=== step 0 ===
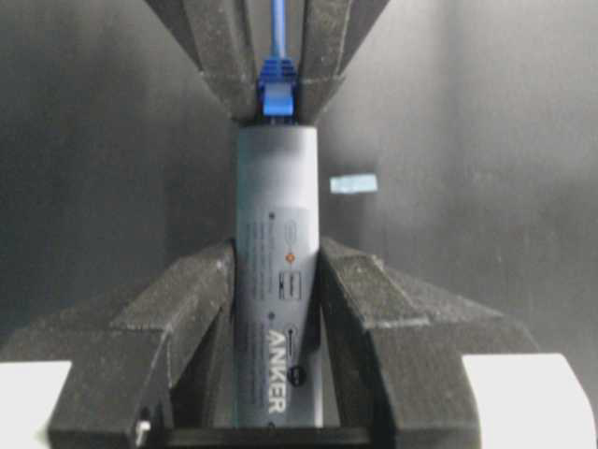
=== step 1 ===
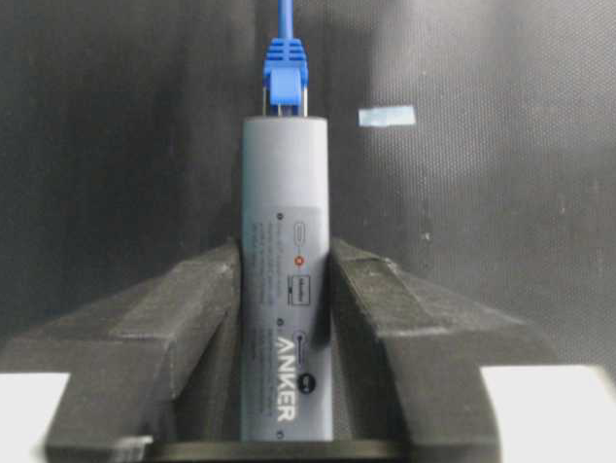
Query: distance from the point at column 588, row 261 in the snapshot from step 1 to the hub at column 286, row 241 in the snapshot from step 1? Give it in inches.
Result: 3.7 inches.
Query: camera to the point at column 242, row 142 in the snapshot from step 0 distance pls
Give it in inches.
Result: 5.9 inches.
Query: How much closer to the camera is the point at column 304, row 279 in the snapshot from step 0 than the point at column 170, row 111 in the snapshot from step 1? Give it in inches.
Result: 1.5 inches.
